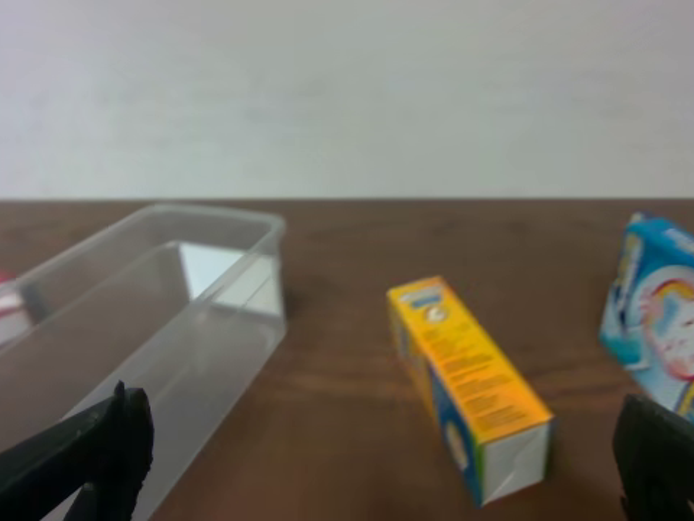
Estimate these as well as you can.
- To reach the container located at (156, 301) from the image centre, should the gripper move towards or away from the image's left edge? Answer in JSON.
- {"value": "towards"}
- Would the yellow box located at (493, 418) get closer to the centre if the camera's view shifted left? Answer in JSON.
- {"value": "no"}
